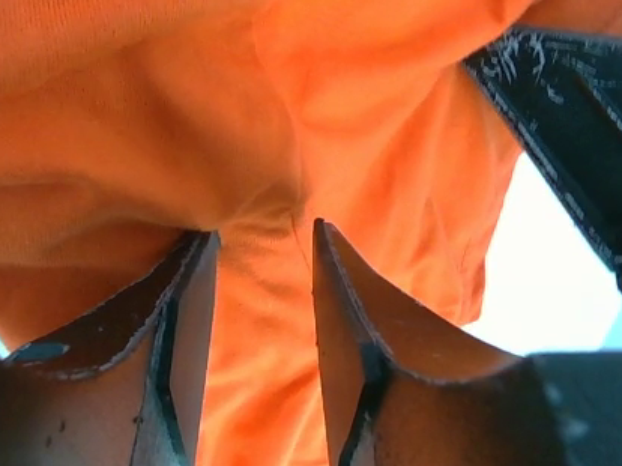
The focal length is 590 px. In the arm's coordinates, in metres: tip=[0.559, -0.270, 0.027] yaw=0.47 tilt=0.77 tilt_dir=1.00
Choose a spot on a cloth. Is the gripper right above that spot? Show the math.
Cloth: at (131, 18)
Spot straight below the gripper: (259, 229)
Error right in the picture ≈ -0.030 m
Error up in the picture ≈ 0.061 m
Picture right, in the arm's axes = (cos(yaw), sin(yaw)) = (cos(0.47), sin(0.47)) = (0.892, 0.453)
Picture up, in the arm's axes = (-sin(yaw), cos(yaw)) = (-0.453, 0.892)
Move = error right × picture right + error up × picture up = -0.030 × (0.892, 0.453) + 0.061 × (-0.453, 0.892) = (-0.054, 0.041) m
Goal = tip + move = (0.559, -0.270) + (-0.054, 0.041) = (0.505, -0.229) m
Distance to move = √((-0.054)² + 0.041²) = 0.068 m
Lined up (within 0.02 m)? 0.068 ≥ 0.02, so no
